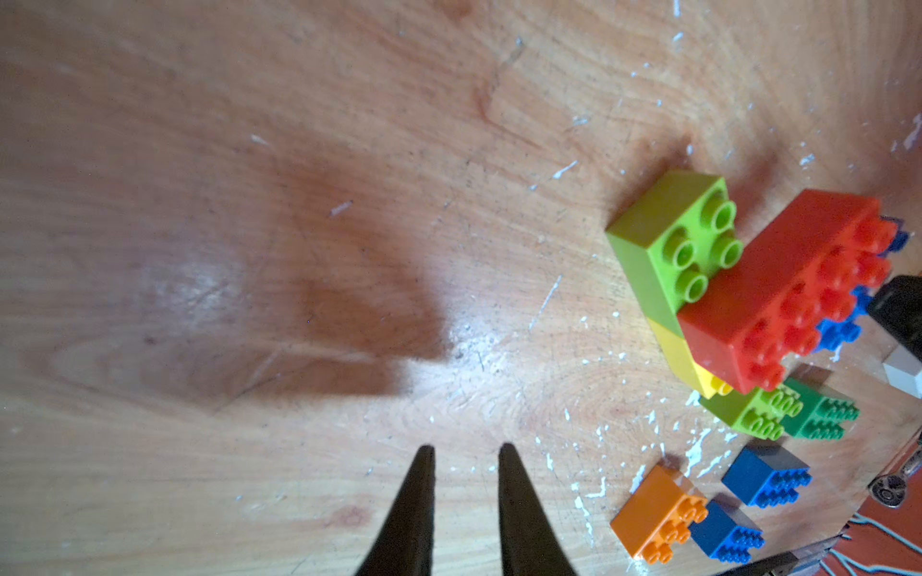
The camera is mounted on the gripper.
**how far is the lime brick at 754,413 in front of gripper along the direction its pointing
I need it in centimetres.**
5.9

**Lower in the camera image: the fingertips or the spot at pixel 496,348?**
the fingertips

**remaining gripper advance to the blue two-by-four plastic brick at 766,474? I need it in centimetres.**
7.7

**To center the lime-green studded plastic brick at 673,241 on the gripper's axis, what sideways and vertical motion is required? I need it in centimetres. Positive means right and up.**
6.5, 5.2

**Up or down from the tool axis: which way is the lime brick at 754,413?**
down

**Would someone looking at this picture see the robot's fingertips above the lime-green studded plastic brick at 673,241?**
no

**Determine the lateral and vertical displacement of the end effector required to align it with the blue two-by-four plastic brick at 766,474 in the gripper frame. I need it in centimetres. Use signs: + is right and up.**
20.6, -12.3

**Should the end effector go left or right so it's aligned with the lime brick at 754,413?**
right

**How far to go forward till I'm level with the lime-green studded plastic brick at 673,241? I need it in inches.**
1.3

